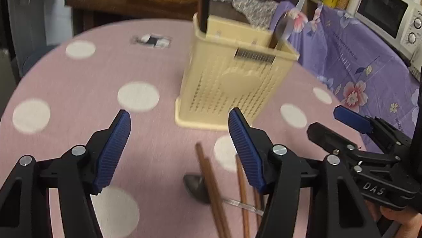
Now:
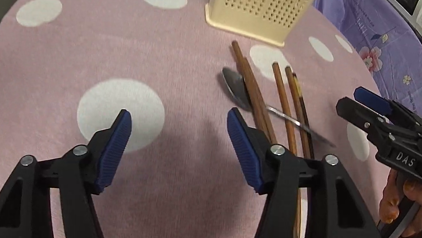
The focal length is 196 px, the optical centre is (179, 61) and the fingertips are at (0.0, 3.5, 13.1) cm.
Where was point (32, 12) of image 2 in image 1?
[26, 117]
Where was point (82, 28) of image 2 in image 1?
[69, 139]
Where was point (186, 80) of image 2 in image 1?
[155, 185]
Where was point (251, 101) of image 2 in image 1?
[209, 197]
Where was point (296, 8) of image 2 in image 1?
[260, 99]
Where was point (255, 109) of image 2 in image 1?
[211, 204]
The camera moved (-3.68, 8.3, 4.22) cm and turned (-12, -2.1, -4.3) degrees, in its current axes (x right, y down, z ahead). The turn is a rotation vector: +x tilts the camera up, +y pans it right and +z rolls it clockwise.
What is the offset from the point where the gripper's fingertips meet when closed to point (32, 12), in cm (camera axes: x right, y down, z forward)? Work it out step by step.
Same point in image 1: (26, 117)
Lens distortion: too large to triangulate
Depth ≈ 19.9 cm
Right of the camera ≈ -19.4 cm
Down from the camera ≈ -6.4 cm
Offset = (right, down, depth) − fingertips = (-19.4, -6.4, 19.9) − (0.0, 3.5, 13.1) = (-19.4, -9.9, 6.8) cm
Between the fingers? no
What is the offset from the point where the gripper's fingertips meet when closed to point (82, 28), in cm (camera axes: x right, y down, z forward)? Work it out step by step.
Same point in image 1: (69, 139)
Lens distortion: too large to triangulate
Depth ≈ 20.1 cm
Right of the camera ≈ -11.1 cm
Down from the camera ≈ -3.7 cm
Offset = (right, down, depth) − fingertips = (-11.1, -3.7, 20.1) − (0.0, 3.5, 13.1) = (-11.1, -7.2, 7.0) cm
Between the fingers? no
